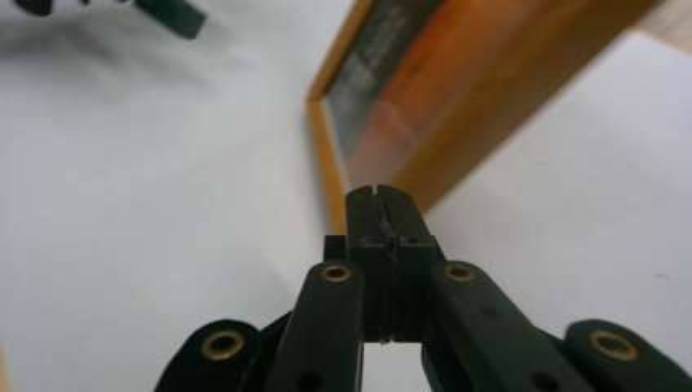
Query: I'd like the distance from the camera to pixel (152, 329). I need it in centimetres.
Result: Maybe 15.7 centimetres.
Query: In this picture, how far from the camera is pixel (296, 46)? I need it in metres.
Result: That's 0.293 metres.
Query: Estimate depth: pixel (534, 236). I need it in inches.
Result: It's about 7.6 inches away.
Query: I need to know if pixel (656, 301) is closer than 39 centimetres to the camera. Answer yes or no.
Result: yes
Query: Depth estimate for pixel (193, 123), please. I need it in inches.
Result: Depth: 9.2 inches.
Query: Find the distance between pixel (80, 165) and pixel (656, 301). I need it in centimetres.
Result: That's roughly 32.0 centimetres.
